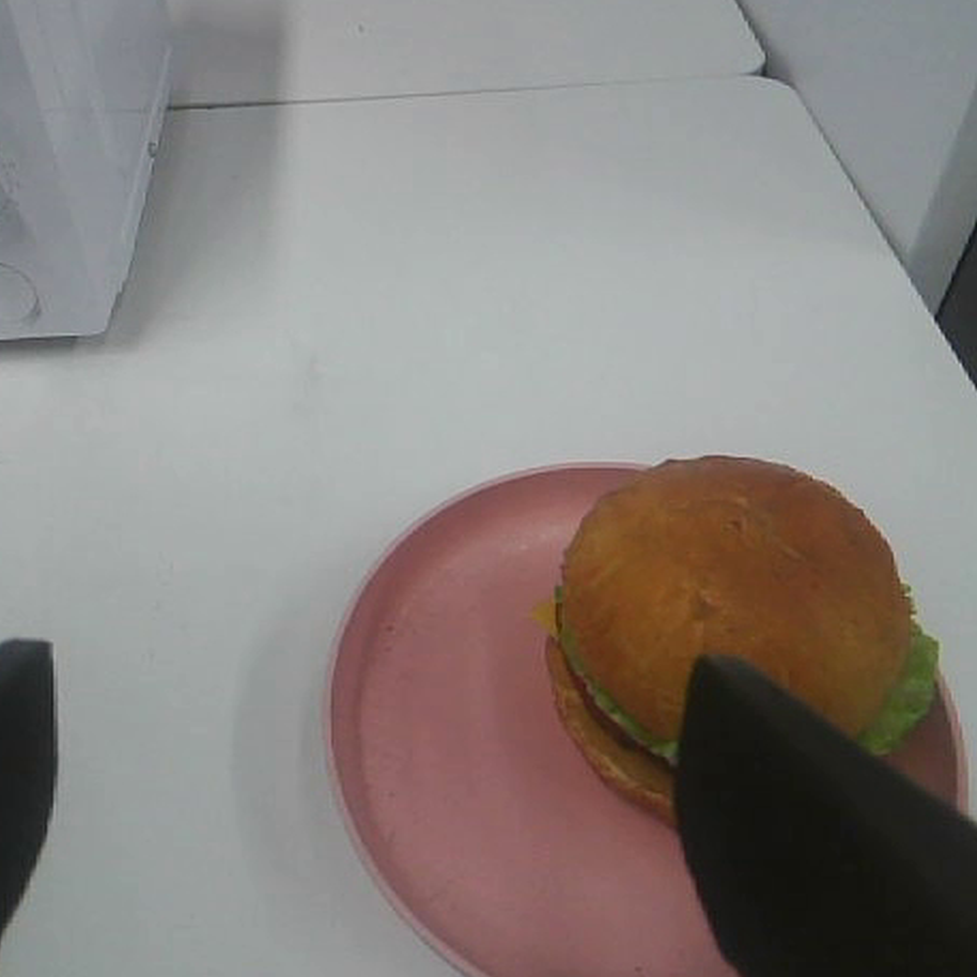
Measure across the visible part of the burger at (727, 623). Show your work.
True size ~ 11.4 cm
Edge pixels: (553, 677), (896, 572)
Size in the image = sqrt((896 - 553)**2 + (677 - 572)**2) = 359 px
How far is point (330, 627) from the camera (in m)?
0.420
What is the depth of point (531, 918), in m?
0.336
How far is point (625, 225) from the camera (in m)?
0.589
